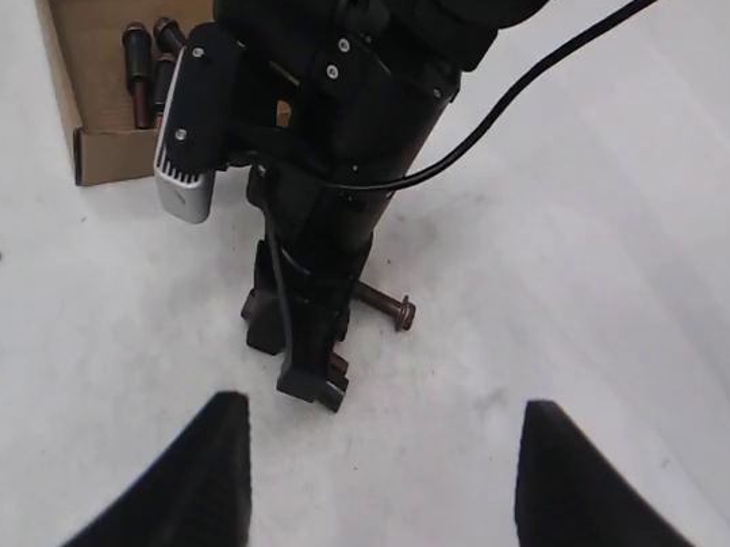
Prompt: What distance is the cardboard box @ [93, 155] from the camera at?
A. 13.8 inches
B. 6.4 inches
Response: A

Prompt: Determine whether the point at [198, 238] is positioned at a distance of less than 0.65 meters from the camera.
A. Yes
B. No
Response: A

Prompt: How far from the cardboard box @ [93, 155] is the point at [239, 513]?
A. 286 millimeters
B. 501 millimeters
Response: A

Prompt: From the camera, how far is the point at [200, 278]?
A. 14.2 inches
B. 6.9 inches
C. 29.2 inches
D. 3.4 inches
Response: A

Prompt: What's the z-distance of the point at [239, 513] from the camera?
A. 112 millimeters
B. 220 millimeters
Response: A

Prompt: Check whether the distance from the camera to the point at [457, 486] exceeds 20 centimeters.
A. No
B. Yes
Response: B

